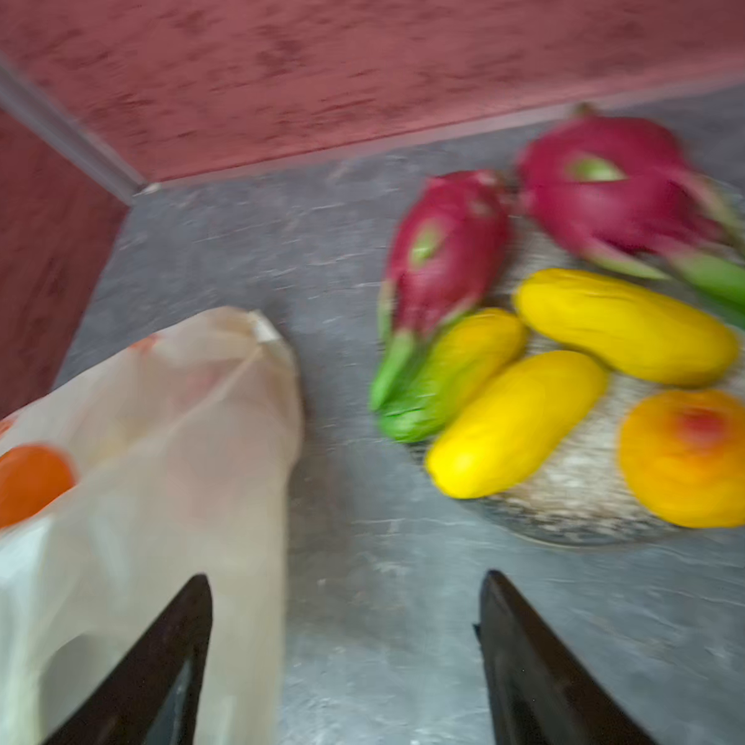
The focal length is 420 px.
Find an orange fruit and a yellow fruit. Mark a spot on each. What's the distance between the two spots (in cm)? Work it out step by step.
Orange fruit: pixel (29, 477), depth ≈ 28.5 cm
Yellow fruit: pixel (505, 433), depth ≈ 25.9 cm
Offset in the image plane ≈ 31.5 cm
Depth offset = 28.5 - 25.9 = 2.6 cm
Distance = √(offset in the image plane² + depth offset²) = √(31.5² + 2.6²) = 31.6 cm
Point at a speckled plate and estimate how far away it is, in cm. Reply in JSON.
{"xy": [575, 505], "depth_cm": 27.0}
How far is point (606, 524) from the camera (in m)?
0.255
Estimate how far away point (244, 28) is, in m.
0.424
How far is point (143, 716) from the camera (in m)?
0.066
